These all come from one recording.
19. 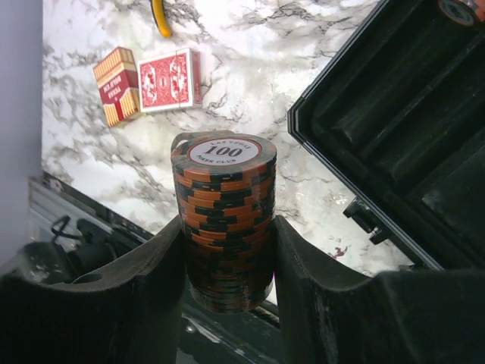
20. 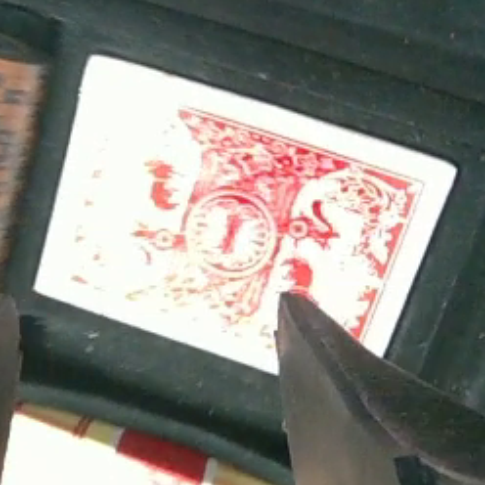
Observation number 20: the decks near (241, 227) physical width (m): 0.091
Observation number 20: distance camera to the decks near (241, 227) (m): 0.190
